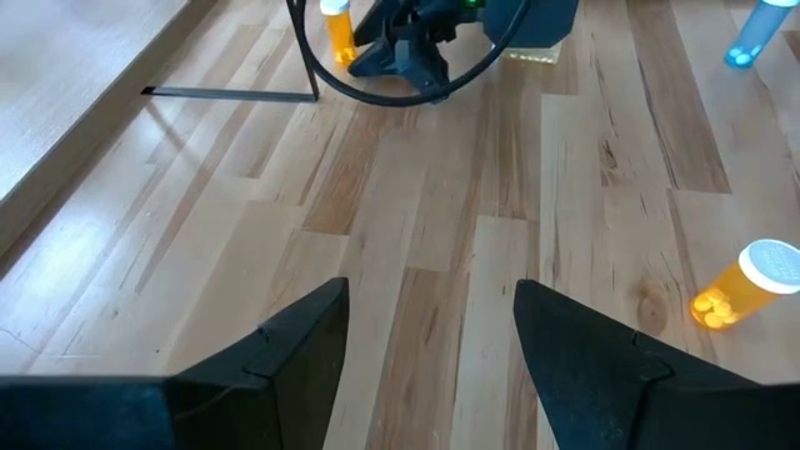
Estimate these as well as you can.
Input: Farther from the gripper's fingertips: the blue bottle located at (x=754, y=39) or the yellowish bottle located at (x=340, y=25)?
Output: The blue bottle
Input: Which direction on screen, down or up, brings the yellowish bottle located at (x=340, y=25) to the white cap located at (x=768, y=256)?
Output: Down
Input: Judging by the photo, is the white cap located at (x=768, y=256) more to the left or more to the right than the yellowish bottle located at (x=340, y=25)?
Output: Right
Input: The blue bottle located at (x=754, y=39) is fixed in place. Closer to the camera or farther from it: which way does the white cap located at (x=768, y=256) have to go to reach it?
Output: Farther
